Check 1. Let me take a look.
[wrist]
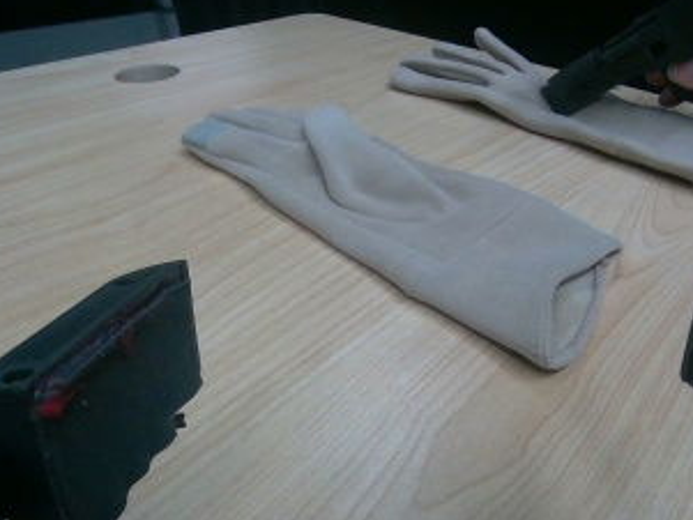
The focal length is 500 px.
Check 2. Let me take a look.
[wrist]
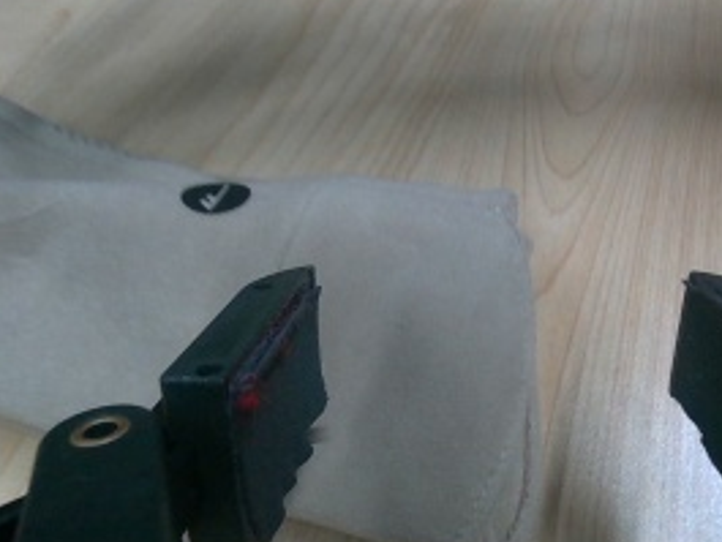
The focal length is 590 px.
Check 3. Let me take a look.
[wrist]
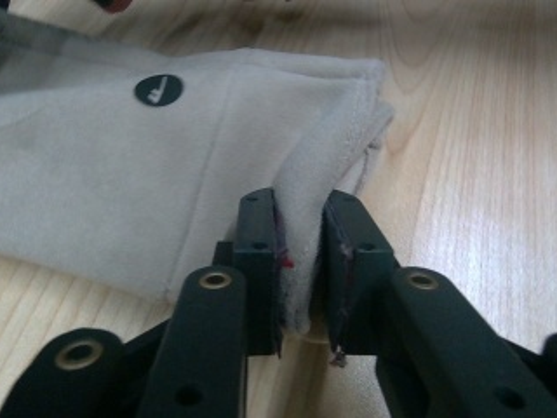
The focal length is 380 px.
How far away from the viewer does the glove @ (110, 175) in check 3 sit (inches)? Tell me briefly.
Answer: Close to 4.8 inches.
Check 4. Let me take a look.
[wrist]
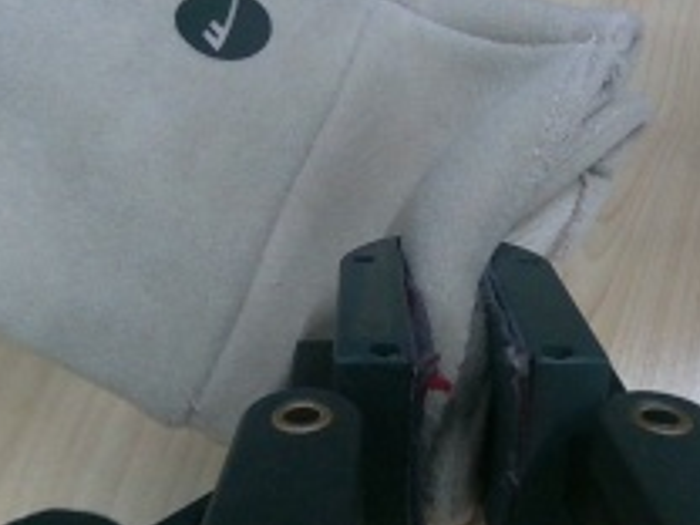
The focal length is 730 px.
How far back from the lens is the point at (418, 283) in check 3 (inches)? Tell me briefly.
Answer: Roughly 2.8 inches from the viewpoint.
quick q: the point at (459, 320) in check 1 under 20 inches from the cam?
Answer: yes
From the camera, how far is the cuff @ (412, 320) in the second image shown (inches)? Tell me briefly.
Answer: 5.5 inches, roughly.
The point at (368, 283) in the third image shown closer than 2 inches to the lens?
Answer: no
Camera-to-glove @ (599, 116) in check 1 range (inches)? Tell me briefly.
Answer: 11.9 inches or so.
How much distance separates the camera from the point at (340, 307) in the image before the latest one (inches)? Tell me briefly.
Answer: Maybe 3.1 inches.
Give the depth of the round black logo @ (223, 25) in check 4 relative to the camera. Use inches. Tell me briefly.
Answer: That's 6.8 inches.
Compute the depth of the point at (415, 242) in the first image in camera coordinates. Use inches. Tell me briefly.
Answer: 8.7 inches from the camera.
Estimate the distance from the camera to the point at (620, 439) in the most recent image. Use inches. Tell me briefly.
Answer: I'd say 2.7 inches.
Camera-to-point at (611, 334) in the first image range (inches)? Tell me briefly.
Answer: Approximately 6.8 inches.
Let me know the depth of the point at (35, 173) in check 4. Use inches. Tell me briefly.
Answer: 5.8 inches, roughly.
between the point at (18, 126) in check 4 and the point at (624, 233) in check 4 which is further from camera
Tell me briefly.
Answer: The more distant is the point at (624, 233) in check 4.
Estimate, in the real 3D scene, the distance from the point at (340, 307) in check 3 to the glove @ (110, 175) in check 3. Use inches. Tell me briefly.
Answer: I'd say 3.4 inches.
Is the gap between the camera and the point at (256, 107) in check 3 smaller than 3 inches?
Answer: no
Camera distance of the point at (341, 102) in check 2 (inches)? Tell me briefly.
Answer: The point at (341, 102) in check 2 sits about 8.4 inches away.
